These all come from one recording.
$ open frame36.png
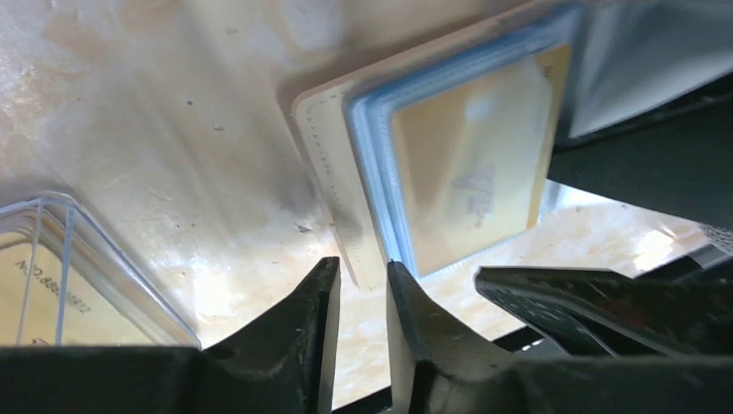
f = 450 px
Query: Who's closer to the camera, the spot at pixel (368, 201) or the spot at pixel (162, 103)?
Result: The spot at pixel (162, 103).
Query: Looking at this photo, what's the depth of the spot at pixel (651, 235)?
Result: 264 mm.
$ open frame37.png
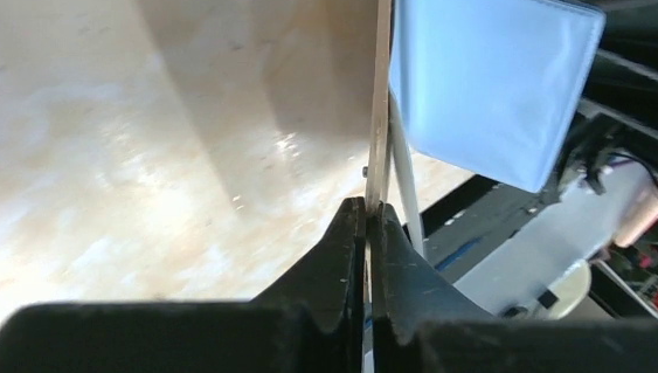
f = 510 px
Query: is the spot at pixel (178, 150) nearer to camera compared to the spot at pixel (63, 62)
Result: No.
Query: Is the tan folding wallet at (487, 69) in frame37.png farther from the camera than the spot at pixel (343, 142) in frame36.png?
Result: Yes.
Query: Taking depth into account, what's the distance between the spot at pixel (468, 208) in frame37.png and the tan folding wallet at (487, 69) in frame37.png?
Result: 218 mm.
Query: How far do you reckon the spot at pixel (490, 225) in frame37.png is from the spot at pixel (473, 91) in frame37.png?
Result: 268 mm.
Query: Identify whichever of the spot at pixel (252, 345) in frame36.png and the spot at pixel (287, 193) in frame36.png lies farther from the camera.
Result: The spot at pixel (287, 193) in frame36.png.
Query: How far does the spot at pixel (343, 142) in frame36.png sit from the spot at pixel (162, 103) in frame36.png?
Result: 47 mm.
